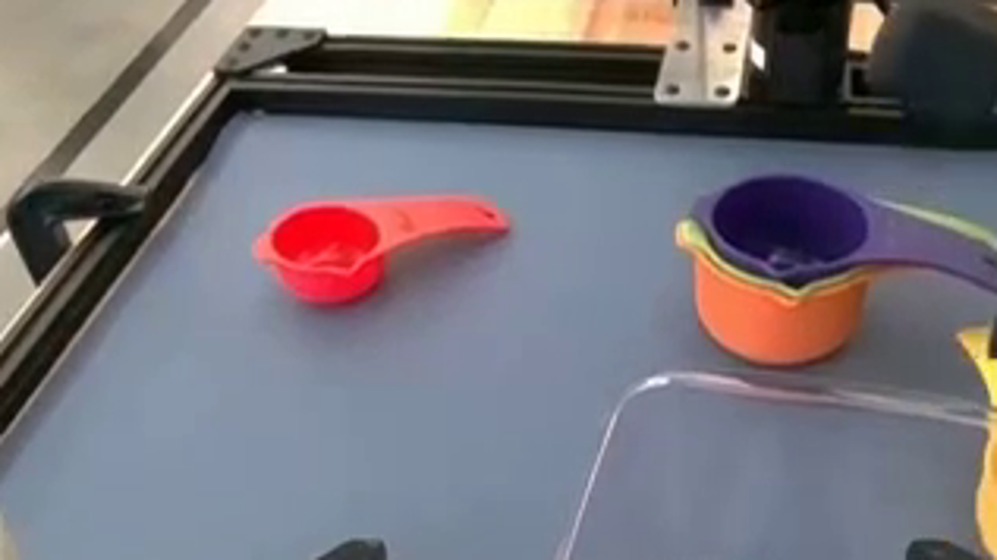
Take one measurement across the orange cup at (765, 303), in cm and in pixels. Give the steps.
Physical size ≈ 7.8 cm
Opposite edges: (694, 283), (858, 329)
Size in pixels = √((858 − 694)² + (329 − 283)²) = 170 px
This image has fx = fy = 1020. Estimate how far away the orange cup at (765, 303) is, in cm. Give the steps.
Distance from the camera = focal length × physical size ÷ size in pixels = 1020 × 7.8 ÷ 170 = 46.8 cm
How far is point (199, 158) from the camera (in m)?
0.63
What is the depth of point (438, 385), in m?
0.49
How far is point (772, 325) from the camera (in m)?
0.45
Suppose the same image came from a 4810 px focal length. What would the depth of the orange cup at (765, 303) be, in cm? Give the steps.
Distance from the camera = focal length × physical size ÷ size in pixels = 4810 × 7.8 ÷ 170 = 220.7 cm
